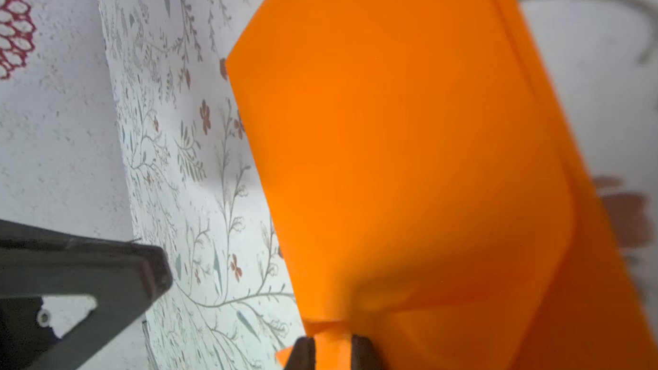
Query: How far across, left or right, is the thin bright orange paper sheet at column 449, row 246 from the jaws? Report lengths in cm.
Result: Looks like 2.5 cm right.
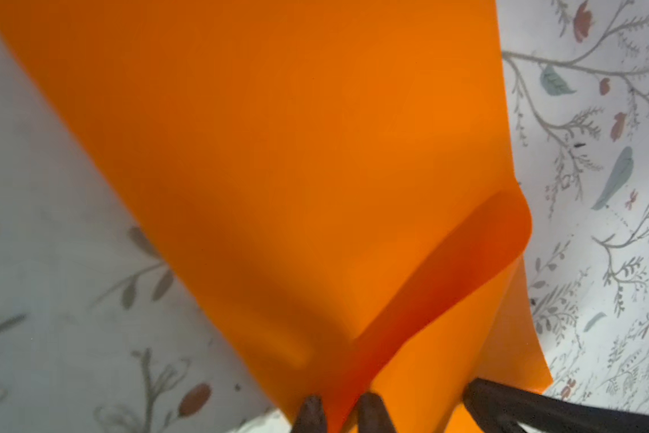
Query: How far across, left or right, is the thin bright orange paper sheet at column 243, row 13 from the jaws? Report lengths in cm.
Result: Looks like 1.7 cm left.
